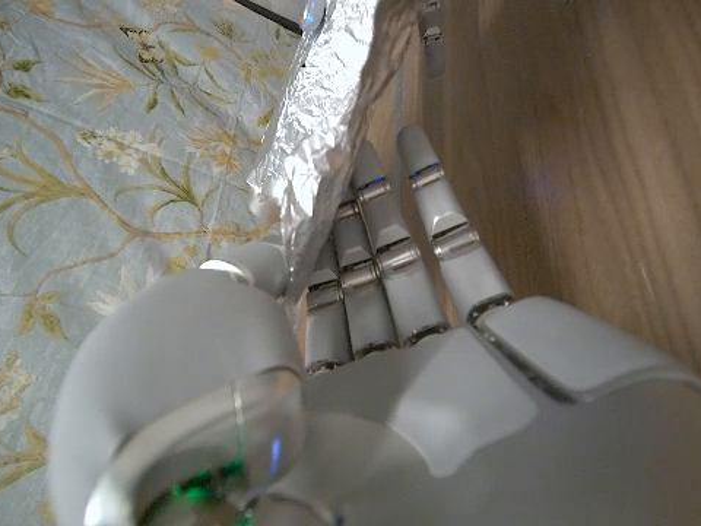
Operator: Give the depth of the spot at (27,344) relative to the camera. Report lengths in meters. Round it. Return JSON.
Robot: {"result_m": 0.33}
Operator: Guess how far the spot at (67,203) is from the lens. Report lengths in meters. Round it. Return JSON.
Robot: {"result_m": 0.40}
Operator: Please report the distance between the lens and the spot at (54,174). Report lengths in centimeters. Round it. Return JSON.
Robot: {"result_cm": 40}
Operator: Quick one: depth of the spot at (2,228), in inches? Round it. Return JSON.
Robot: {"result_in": 14}
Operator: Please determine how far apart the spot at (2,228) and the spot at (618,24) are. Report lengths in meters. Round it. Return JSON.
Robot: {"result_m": 0.58}
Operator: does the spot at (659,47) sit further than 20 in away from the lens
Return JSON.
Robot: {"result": false}
